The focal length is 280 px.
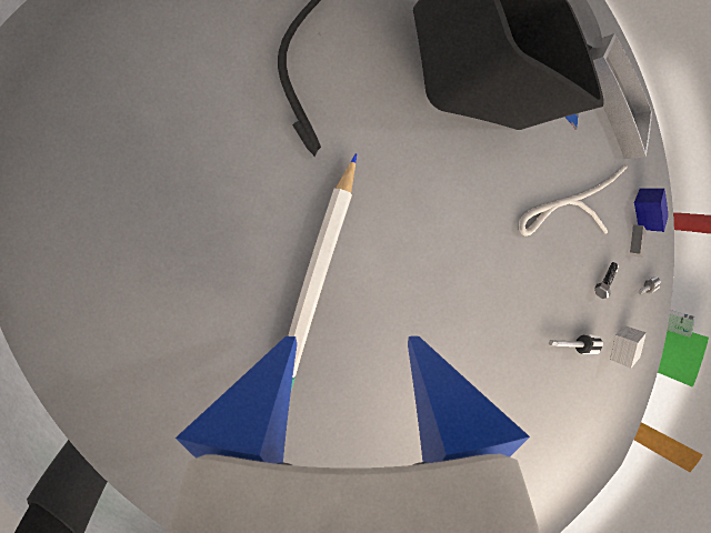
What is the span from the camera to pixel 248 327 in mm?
147

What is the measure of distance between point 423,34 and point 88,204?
0.240 metres

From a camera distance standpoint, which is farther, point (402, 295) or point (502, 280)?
point (502, 280)

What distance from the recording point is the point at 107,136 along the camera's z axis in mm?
107

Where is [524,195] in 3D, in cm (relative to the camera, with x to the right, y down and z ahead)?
(13.3, -5.6, 18.8)

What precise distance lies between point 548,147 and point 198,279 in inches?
11.23

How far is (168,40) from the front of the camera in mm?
106

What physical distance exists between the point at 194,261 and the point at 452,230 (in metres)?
0.156

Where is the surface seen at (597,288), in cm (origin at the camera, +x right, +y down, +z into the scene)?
(27.3, 2.5, 23.3)

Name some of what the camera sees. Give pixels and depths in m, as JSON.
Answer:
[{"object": "bolt", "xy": [604, 285], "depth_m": 0.225}, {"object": "block", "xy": [638, 241], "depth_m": 0.253}, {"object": "cube", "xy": [628, 347], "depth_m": 0.255}, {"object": "screwdriver", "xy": [583, 344], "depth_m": 0.224}, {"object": "bin", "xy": [497, 70], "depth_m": 0.101}, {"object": "pencil", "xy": [321, 260], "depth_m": 0.143}]

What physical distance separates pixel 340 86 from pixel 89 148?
161 millimetres

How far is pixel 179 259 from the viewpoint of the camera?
13.2cm

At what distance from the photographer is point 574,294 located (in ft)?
0.740

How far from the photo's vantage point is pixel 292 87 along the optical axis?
0.131 m

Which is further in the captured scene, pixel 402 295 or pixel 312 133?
pixel 402 295

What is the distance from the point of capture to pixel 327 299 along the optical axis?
15.7 cm

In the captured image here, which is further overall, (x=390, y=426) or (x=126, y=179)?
(x=390, y=426)

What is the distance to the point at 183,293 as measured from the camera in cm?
13.5
